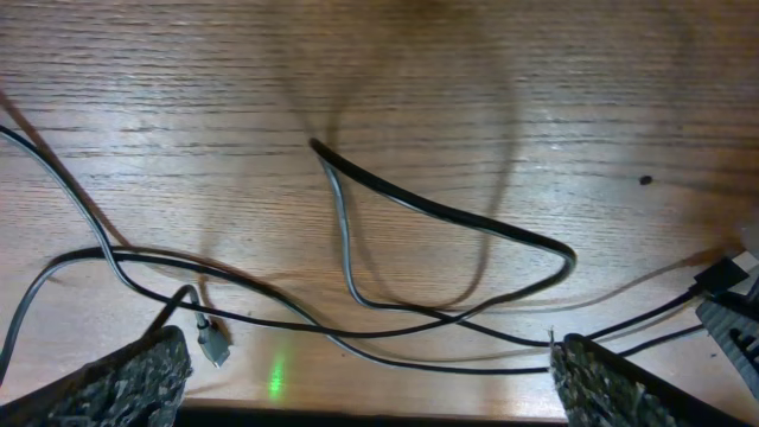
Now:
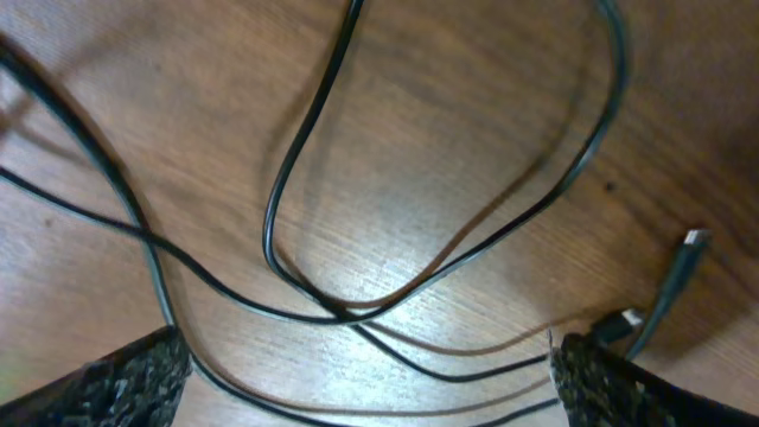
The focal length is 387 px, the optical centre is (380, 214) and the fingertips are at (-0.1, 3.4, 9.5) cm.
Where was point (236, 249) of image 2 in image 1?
[349, 301]
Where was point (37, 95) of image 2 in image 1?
[204, 272]
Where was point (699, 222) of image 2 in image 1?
out of view
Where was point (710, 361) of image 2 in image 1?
out of view
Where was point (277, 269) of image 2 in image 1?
[372, 305]
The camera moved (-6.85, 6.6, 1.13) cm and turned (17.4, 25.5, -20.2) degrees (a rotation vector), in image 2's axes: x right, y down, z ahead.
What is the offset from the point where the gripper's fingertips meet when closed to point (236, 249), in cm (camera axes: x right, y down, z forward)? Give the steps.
In image 1: (349, 301)
Lens distortion: small
Without the rotation = (349, 301) rotated by (-17.4, -25.5, 20.2) degrees = (74, 409)
Disparity in x = 74 - 236 = -162 px
Pixels from centre = 74 - 380 = -306 px
Depth = (focal length · move right - pixels from centre · move ahead) / disparity = (387 · (-6.85) - (-306) · 1.13) / (-162) = (-2650.95 - (-345.78)) / (-162) = -2305.17 / (-162) = 14.2 cm
Right of the camera = (x - centre x) · depth / focal length = (236 - 380) · 14.2 / 387 = -5.3 cm
Down from the camera = (y - centre y) · depth / focal length = (249 - 214) · 14.2 / 387 = 1.3 cm
Offset = (right, down, depth) - fingertips = (-5.3, 1.3, 14.2) - (-0.1, 3.4, 9.5) = (-5.2, -2.1, 4.7) cm
Between the fingers? no
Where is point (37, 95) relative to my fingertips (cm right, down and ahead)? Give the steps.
In image 1: (204, 272)
Lens distortion: small
Without the rotation = (204, 272) rotated by (-17.4, -25.5, 20.2) degrees = (-158, 312)
Disparity in y = 312 - 95 = 217 px
Pixels from centre = 312 - 214 = 98 px
Depth = (focal length · move down - pixels from centre · move ahead) / disparity = (387 · 6.6 - 98 · 1.13) / 217 = (2554.2 - 110.74) / 217 = 2443.46 / 217 = 11.3 cm
Right of the camera ≈ -10.2 cm
Down from the camera ≈ -3.5 cm
Offset = (right, down, depth) - fingertips = (-10.2, -3.5, 11.3) - (-0.1, 3.4, 9.5) = (-10.1, -6.9, 1.8) cm
Between the fingers? no
